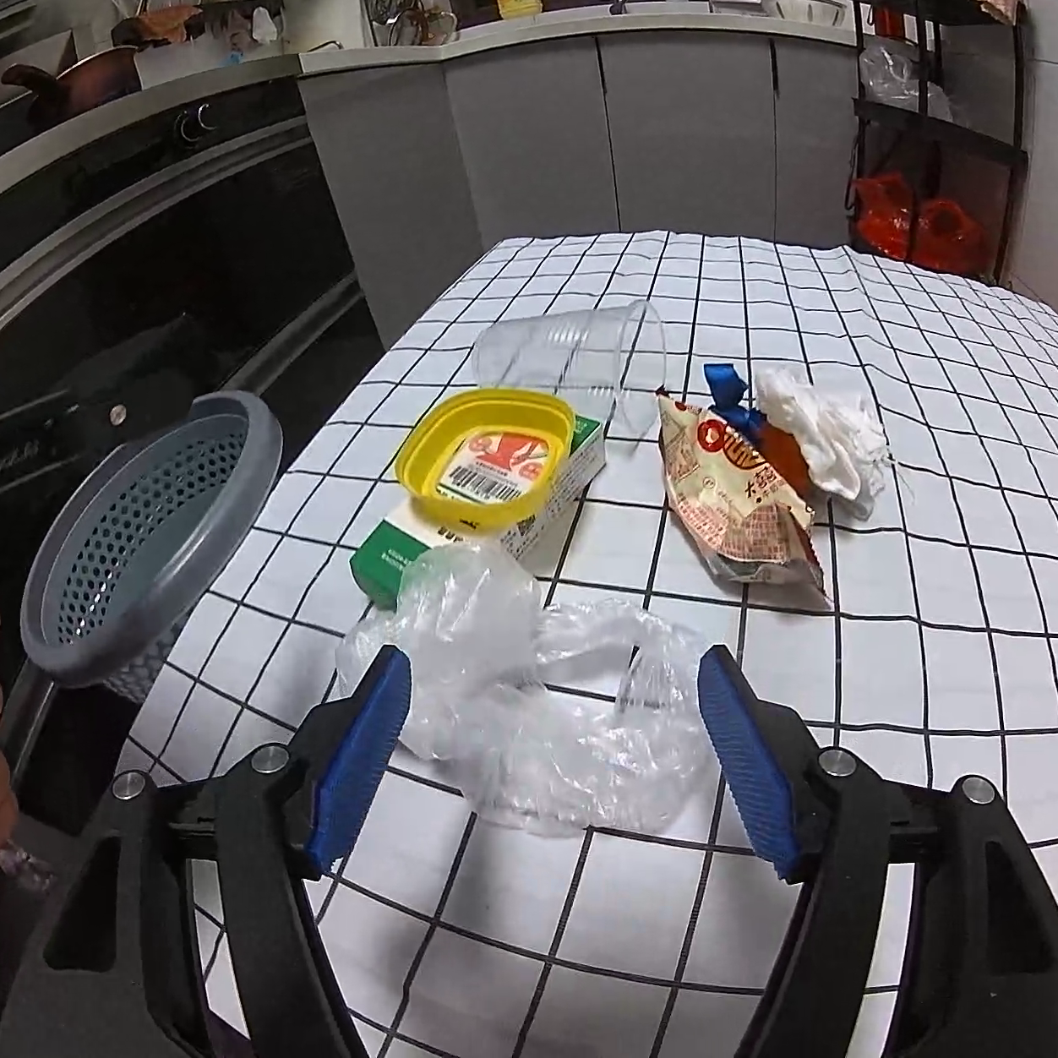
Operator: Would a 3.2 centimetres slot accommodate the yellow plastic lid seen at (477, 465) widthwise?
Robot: No
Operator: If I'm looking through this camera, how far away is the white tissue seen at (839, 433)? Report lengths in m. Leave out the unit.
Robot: 0.193
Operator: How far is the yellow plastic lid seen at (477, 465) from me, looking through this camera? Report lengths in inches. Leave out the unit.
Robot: 9.1
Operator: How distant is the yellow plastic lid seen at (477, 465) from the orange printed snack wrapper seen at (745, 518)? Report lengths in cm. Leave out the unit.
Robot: 11.8
